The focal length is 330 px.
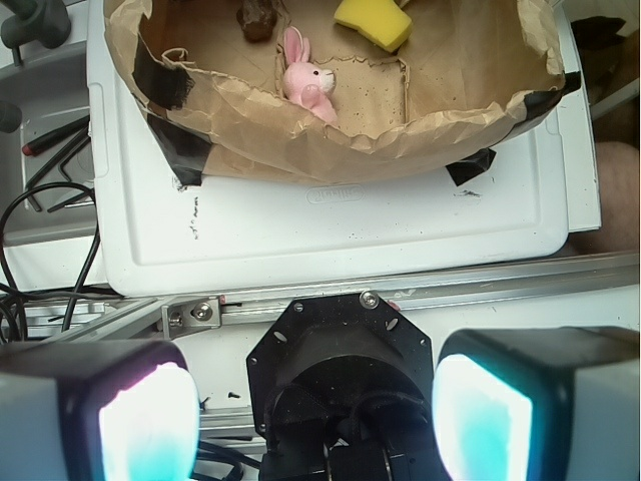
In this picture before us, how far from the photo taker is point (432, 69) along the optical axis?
0.874ft

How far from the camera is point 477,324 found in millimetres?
283

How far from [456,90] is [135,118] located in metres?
0.275

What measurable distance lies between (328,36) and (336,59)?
0.83 inches

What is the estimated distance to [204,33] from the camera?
272mm

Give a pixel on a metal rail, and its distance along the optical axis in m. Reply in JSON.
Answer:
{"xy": [401, 295], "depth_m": 0.282}

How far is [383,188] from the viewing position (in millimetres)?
282

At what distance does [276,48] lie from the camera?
0.904ft

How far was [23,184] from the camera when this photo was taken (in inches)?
12.10

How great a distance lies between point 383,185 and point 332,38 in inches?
5.23

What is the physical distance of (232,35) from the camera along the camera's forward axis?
0.277 metres

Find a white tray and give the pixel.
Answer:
[331, 234]

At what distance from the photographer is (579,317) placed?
0.925 feet

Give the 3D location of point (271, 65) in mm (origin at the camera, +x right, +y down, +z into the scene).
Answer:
(-28, -153, 277)

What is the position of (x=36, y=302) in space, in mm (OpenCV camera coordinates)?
(-255, 54, 296)
